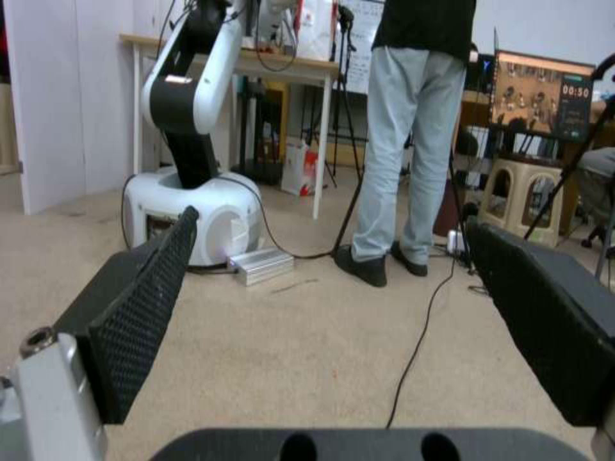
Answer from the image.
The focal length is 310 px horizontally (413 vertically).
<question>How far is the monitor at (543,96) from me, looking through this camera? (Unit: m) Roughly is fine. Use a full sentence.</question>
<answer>Along the camera's viewing axis, the monitor at (543,96) is 1.65m out.</answer>
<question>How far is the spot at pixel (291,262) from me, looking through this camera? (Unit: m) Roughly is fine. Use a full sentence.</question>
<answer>Along the camera's viewing axis, the spot at pixel (291,262) is 1.25m out.</answer>
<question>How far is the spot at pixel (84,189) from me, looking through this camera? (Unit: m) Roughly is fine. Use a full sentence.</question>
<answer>Along the camera's viewing axis, the spot at pixel (84,189) is 1.71m out.</answer>
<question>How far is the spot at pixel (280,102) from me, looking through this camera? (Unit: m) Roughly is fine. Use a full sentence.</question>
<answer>Along the camera's viewing axis, the spot at pixel (280,102) is 3.34m out.</answer>
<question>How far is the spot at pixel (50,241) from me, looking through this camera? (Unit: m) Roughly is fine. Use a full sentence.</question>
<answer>Along the camera's viewing axis, the spot at pixel (50,241) is 1.23m out.</answer>
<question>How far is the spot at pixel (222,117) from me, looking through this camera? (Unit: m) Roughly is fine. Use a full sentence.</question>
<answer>Along the camera's viewing axis, the spot at pixel (222,117) is 2.30m out.</answer>
